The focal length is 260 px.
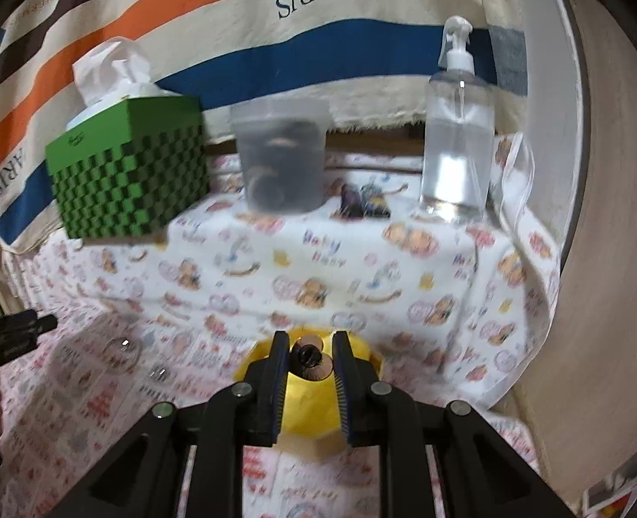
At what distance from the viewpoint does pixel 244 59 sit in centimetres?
22.7

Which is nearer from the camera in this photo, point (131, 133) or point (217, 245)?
point (131, 133)

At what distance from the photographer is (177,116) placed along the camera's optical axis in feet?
0.739

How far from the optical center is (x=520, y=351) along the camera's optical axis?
0.767 feet

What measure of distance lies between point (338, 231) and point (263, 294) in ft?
0.327

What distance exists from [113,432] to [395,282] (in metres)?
0.311

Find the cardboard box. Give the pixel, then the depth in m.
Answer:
(326, 446), 0.151 m

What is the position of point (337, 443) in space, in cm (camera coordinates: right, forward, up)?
(1.5, 15.6, -13.3)

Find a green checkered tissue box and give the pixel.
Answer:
(128, 170)

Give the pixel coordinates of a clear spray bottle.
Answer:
[458,131]

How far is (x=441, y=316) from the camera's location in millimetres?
243

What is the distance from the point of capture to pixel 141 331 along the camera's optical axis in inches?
11.21

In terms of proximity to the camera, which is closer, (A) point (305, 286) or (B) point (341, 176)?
(A) point (305, 286)

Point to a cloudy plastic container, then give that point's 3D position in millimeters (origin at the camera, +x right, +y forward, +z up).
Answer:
(282, 153), at (-30, 208, 89)

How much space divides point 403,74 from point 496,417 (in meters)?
0.356

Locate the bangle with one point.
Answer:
(121, 355)

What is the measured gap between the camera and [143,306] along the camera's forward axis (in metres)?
0.296

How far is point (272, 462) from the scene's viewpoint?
6.31 inches

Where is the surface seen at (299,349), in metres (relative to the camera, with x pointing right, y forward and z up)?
(-0.008, 0.112, -0.040)

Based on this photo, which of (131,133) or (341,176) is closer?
(131,133)

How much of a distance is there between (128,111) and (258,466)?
0.311 metres

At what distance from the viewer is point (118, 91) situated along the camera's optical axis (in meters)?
0.183
